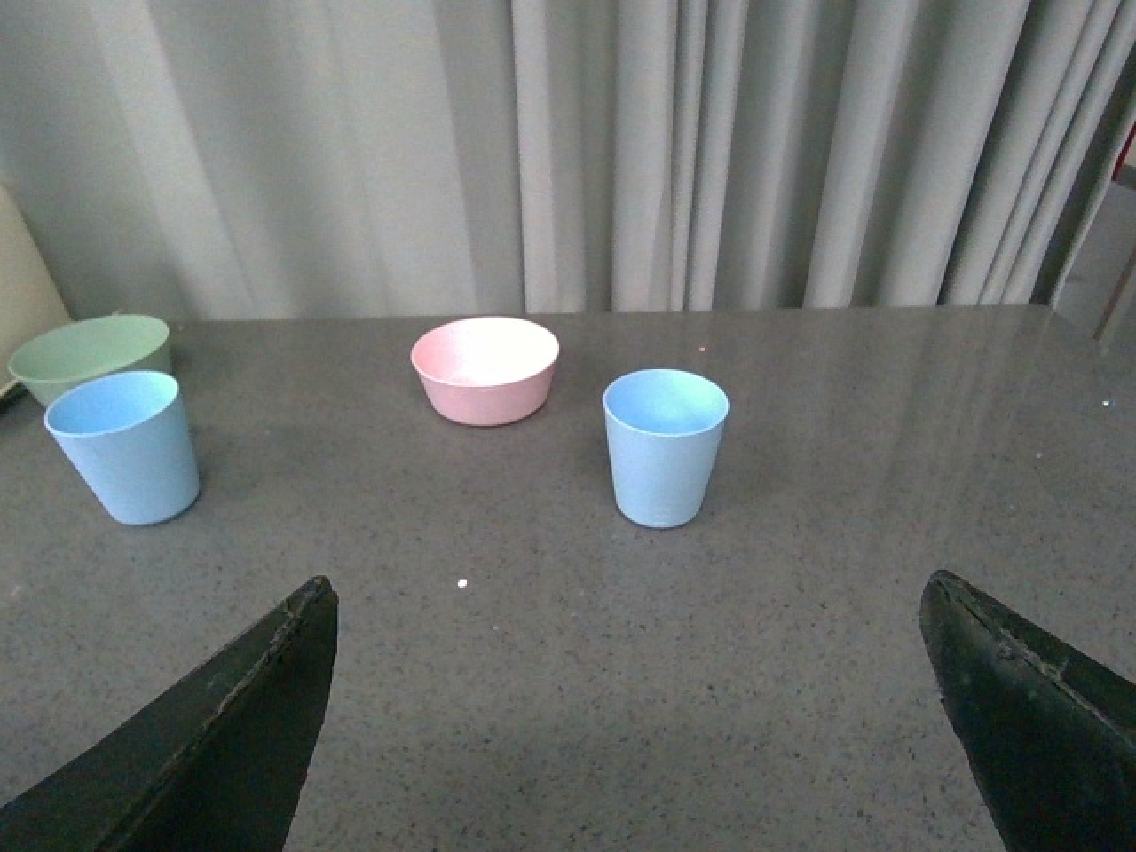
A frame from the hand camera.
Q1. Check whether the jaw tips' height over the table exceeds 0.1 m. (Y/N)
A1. Y.

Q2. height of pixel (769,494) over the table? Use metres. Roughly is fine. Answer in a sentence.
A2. It's 0.00 m up.

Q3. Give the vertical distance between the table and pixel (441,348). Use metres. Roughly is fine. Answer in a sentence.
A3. Its height is 0.03 m.

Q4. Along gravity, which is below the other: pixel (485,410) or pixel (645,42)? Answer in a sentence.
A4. Pixel (485,410) is lower.

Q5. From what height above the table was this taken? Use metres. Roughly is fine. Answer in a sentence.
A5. The camera is at 0.30 m.

